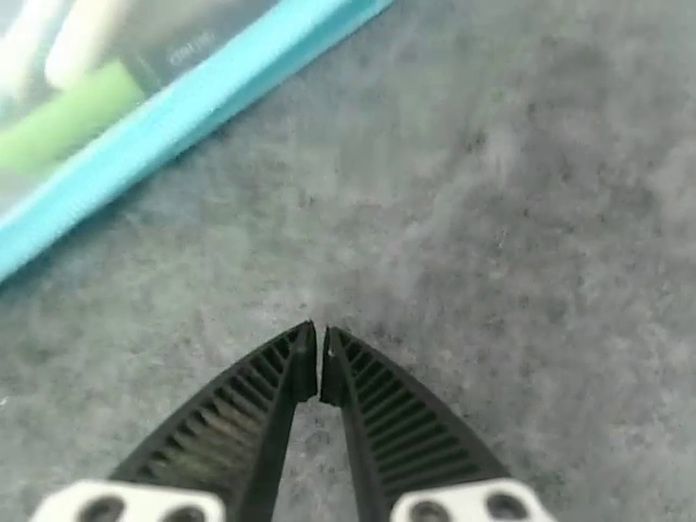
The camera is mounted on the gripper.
### Please report the distance between the lens and the spot at x=117, y=157.
14 cm

### Tell me if the spot at x=431, y=246 is nearer to the camera than 20 cm. Reply YES or NO.
YES

### Let me check the distance from the spot at x=117, y=157 to the spot at x=87, y=235.
2 cm

### i need the depth for the spot at x=207, y=271
14 cm

### Need depth of the spot at x=243, y=322 from the camera.
14 cm

### how far apart the spot at x=287, y=173 and the spot at x=243, y=322
4 cm

